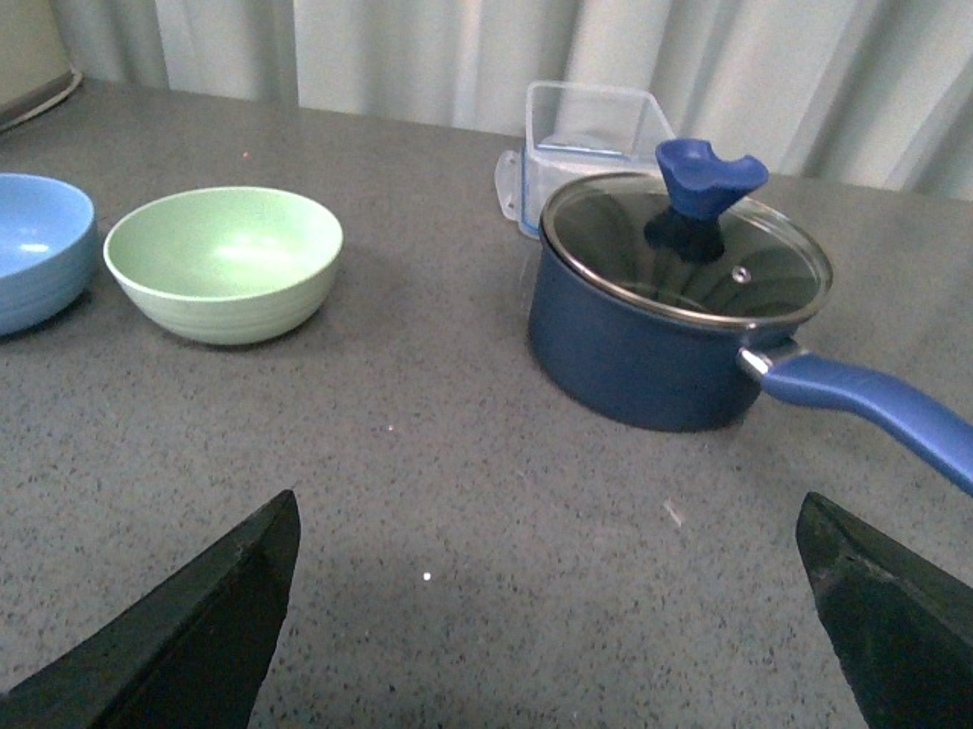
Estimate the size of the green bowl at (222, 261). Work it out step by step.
Physical size ≈ 12.2 cm
Edges: (107, 266), (336, 266)
Size in pixels = 336 - 107 = 229 px
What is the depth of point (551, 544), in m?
0.289
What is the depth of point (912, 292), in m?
0.526
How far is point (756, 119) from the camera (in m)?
0.671
